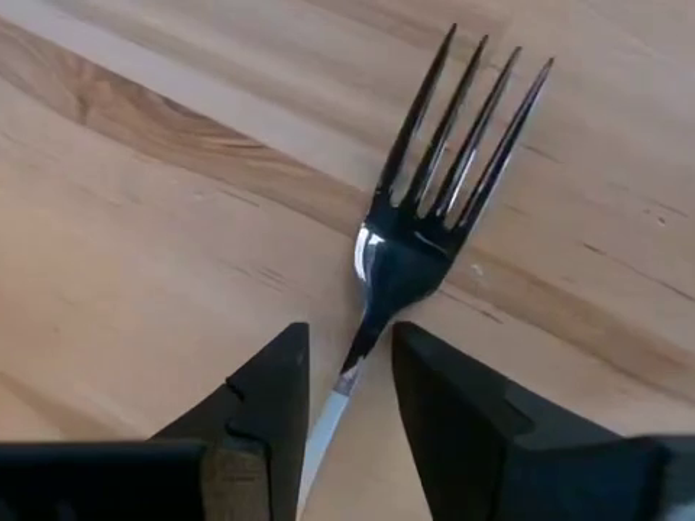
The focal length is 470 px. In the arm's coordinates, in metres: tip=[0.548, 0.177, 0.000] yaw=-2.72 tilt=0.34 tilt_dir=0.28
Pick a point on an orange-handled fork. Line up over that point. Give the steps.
Orange-handled fork: at (407, 261)
Spot straight below the gripper: (360, 340)
Gap right in the image ≈ 0.010 m
Gap up in the image ≈ 0.021 m
Image right, in the arm's axes = (cos(yaw), sin(yaw)) = (cos(-2.72), sin(-2.72)) = (-0.912, -0.409)
Image up, in the arm's axes = (-sin(yaw), cos(yaw)) = (0.409, -0.912)
Move = gap right · image right + gap up · image up = 0.010 · (-0.912, -0.409) + 0.021 · (0.409, -0.912) = (-0.001, -0.023) m
Target = tip + move = (0.548, 0.177) + (-0.001, -0.023) = (0.547, 0.154) m
Distance to move = √((-0.001)² + (-0.023)²) = 0.023 m
Lined up to begin with (within 0.02 m)? 0.023 ≥ 0.02, so no
